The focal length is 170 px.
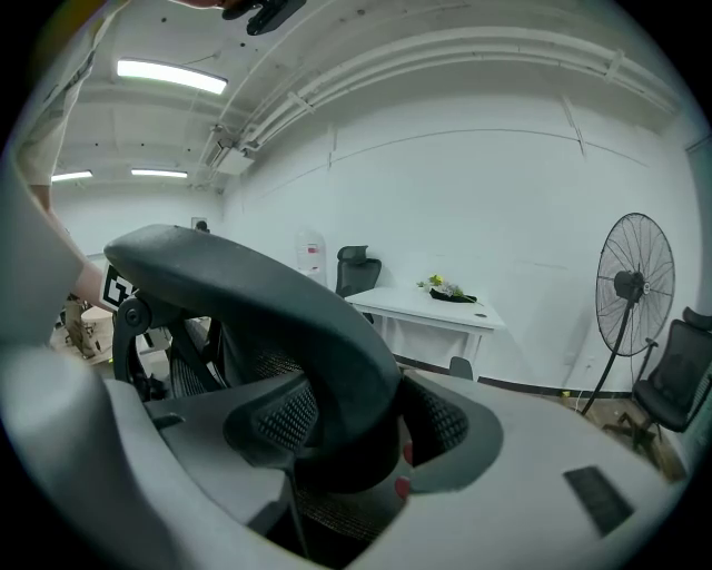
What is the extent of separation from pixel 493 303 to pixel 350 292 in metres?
1.40

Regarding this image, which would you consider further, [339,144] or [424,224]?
[339,144]

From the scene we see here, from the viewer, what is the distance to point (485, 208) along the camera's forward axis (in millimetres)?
1167

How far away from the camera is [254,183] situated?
10.462ft

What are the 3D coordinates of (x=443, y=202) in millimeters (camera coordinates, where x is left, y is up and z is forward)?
(-800, 798, 1356)

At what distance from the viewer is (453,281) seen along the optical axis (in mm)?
1410

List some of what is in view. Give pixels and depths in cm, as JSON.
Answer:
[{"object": "white desk", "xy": [428, 303], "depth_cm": 116.8}]

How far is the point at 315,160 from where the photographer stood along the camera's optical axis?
212.6cm

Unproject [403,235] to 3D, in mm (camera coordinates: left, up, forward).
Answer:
(-468, 531, 1611)

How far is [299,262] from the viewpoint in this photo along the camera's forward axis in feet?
7.01

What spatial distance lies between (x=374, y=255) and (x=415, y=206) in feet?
2.17

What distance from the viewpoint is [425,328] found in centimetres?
165.6

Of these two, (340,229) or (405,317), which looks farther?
(340,229)

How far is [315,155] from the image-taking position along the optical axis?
6.945 ft

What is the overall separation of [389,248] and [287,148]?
9.222ft

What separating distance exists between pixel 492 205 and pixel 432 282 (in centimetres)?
87.2

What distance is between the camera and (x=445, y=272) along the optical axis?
143.8cm

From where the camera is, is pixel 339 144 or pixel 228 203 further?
pixel 228 203
